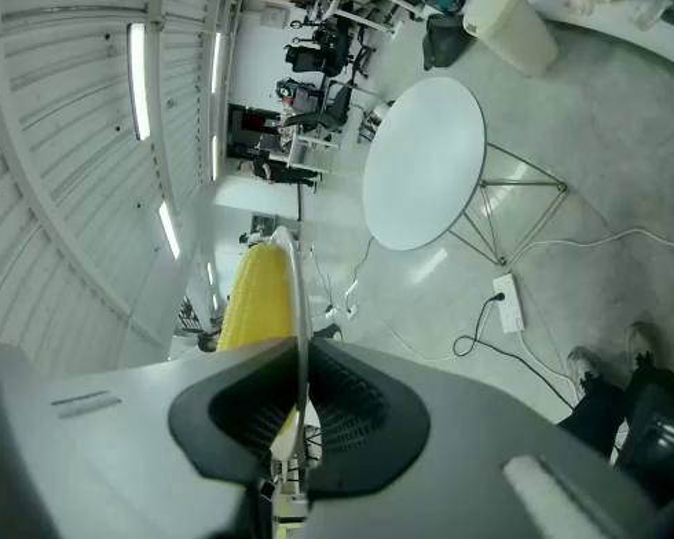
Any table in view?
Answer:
yes
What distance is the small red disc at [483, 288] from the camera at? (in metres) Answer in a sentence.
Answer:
I can't answer that: there isn't a small red disc in the photo.
